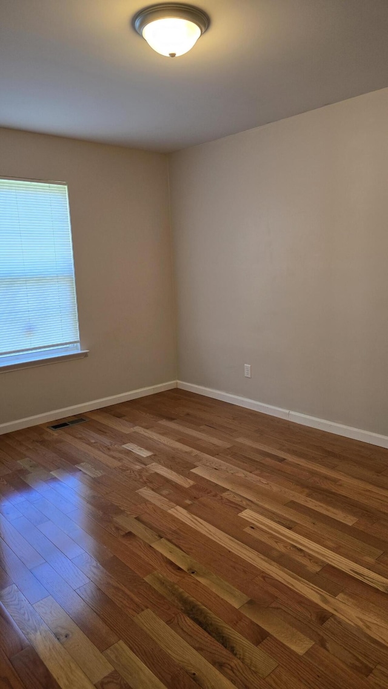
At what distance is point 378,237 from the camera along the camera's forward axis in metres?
3.13

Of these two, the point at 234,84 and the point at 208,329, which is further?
the point at 208,329

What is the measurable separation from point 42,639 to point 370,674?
3.82 ft

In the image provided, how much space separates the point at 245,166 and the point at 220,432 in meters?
2.26

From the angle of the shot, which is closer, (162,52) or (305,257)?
(162,52)

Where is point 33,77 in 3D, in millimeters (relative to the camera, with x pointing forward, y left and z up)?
(2568, 904, 1506)

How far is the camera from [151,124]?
3.54 m

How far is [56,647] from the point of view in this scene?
1657 millimetres

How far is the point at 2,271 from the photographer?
3.66m

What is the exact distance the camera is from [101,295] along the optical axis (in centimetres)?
431

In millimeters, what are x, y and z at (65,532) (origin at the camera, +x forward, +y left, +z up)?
(2387, 675, -984)

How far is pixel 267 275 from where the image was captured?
3.90 metres

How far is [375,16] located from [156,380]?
3.61 m

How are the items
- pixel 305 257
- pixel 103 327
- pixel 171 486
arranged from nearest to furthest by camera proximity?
pixel 171 486, pixel 305 257, pixel 103 327

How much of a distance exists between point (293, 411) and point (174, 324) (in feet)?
5.64

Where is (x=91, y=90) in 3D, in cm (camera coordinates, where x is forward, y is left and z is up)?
(279, 63, 156)

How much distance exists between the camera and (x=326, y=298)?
3.49m

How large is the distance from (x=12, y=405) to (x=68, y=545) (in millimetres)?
1878

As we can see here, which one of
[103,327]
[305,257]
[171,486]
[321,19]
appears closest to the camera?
[321,19]

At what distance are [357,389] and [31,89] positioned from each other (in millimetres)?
2957

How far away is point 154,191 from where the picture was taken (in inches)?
182

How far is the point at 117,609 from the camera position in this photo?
1.83 meters

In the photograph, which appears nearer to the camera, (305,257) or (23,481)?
(23,481)
